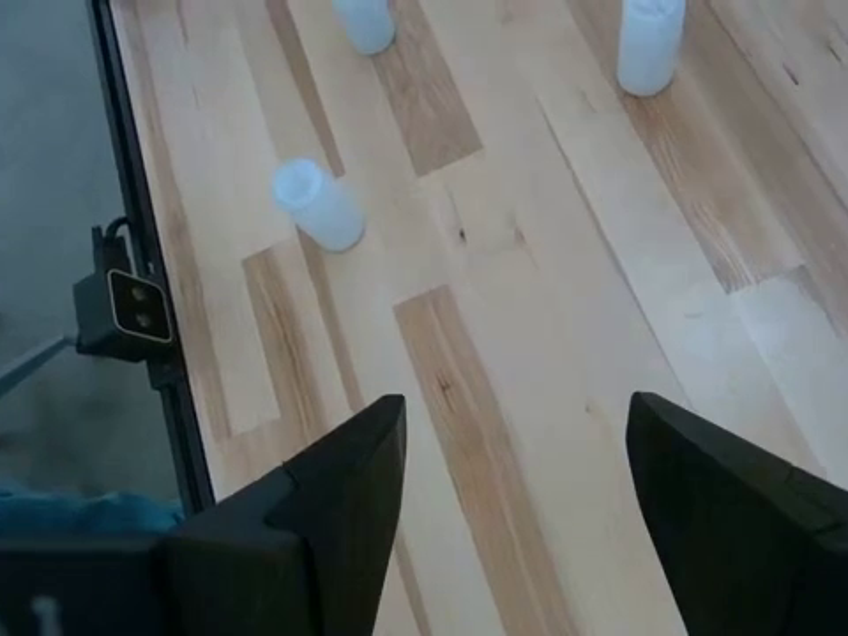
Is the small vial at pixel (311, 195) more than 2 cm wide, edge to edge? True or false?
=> true
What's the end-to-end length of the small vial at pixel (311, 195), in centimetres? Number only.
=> 6.4
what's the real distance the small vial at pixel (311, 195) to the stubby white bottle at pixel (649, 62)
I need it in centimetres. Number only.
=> 20.4
